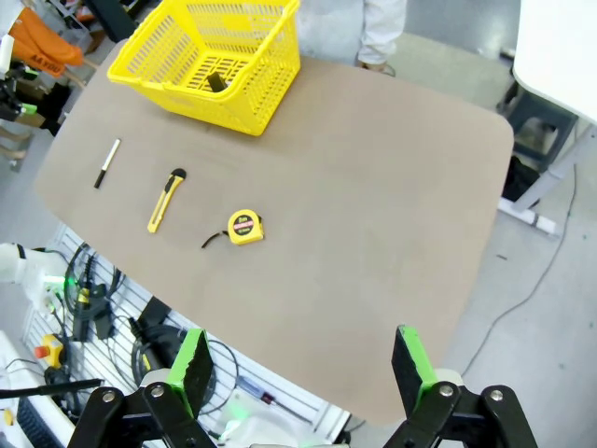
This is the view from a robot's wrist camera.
lens-to-spot at x=554, y=18 distance (cm) = 57.8
camera range to the spot at x=578, y=168 (cm) = 129.9
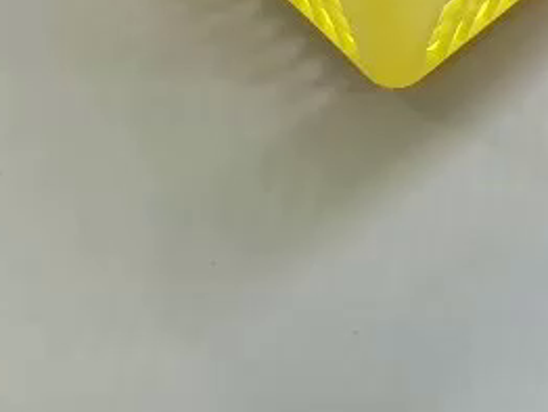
lens-to-spot at x=216, y=398 distance (cm) = 24.4
camera range to the spot at x=224, y=195 (cm) = 26.2
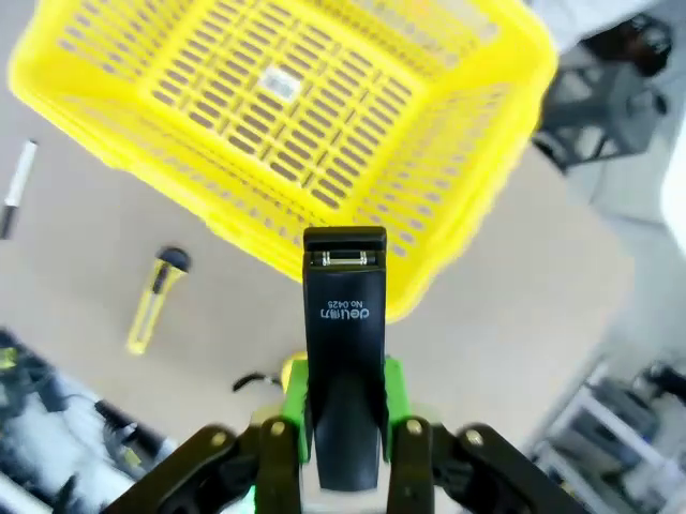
lens-to-spot at x=178, y=109 distance (cm) = 37.2
camera range to the spot at x=159, y=409 (cm) = 45.7
